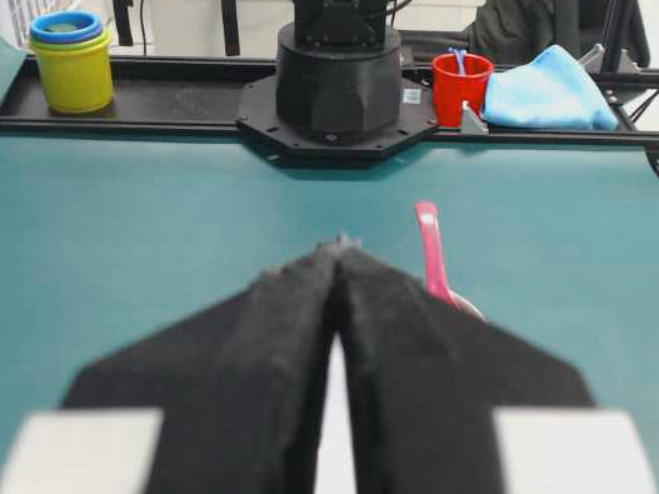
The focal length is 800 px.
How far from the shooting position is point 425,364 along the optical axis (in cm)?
7.0

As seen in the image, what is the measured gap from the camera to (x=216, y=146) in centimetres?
76.8

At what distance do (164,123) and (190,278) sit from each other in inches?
9.65

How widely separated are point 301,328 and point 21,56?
2.786 feet

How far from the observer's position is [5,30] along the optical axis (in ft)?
2.657

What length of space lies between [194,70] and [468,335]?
872 millimetres

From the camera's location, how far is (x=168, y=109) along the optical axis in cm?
83.1

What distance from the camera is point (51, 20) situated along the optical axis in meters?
0.799

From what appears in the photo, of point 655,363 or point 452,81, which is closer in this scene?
point 655,363

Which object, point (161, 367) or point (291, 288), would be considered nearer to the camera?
point (161, 367)

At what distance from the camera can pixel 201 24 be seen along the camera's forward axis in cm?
222.9

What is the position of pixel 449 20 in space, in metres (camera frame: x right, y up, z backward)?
(0.355, 0.670, -2.347)

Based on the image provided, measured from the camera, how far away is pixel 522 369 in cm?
7.1

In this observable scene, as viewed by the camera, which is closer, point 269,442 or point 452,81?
point 269,442

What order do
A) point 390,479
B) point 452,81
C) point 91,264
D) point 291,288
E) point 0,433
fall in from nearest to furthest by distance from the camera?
point 390,479
point 291,288
point 0,433
point 91,264
point 452,81

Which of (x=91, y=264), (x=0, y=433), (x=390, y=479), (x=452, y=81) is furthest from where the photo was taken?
(x=452, y=81)

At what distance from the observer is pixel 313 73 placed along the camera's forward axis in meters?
0.733

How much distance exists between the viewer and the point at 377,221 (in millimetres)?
675

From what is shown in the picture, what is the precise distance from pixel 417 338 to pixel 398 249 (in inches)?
22.27

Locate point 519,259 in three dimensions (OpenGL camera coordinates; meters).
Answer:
(0.153, -0.010, -0.642)

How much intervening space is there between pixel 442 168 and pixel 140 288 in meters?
0.317

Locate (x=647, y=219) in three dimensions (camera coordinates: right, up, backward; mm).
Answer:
(280, 24, -701)

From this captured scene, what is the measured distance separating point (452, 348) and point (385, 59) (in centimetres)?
69.1
